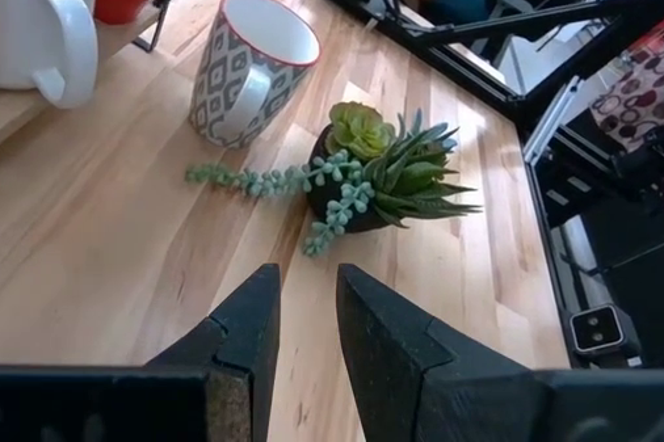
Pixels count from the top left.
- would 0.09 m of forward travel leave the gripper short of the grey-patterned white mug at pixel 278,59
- yes
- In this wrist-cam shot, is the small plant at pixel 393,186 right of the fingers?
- yes
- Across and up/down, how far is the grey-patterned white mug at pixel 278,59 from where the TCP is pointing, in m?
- 0.008 m to the left and 0.053 m up
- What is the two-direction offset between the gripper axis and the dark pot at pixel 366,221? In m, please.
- 0.062 m to the right and 0.068 m down
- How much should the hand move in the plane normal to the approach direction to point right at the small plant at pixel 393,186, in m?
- 0.076 m to the right and 0.035 m down
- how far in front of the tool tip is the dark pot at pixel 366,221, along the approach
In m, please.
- 0.218 m
